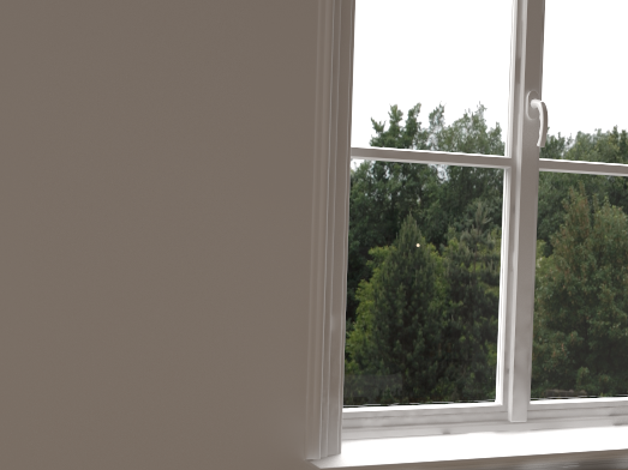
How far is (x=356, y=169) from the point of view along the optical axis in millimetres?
2456

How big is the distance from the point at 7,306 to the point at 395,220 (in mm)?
919

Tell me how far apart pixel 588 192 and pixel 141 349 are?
124cm

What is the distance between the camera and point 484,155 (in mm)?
2558

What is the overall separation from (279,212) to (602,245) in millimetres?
968

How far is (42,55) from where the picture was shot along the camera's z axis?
6.59 feet

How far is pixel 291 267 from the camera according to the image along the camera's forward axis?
2182 mm

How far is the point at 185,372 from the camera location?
211cm

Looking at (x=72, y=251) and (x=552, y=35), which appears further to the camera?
(x=552, y=35)

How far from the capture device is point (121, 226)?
2.06m

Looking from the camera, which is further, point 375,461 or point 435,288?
point 435,288

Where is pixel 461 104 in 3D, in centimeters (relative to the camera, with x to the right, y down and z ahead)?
(35, -31, 255)

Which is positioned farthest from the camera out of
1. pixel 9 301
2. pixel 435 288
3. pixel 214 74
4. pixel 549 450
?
pixel 435 288

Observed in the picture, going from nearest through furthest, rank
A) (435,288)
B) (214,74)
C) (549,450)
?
(214,74) → (549,450) → (435,288)

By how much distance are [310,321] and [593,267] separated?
882 millimetres

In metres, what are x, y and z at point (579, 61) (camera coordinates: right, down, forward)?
(0.67, -0.44, 2.66)

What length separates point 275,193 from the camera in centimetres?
217

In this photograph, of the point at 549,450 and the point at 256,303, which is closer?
the point at 256,303

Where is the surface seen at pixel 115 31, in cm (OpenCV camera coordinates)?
(-37, -38, 205)

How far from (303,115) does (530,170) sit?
0.68 m

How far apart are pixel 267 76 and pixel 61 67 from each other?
1.31 ft

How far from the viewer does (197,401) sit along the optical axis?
2118mm

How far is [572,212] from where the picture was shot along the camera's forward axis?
105 inches
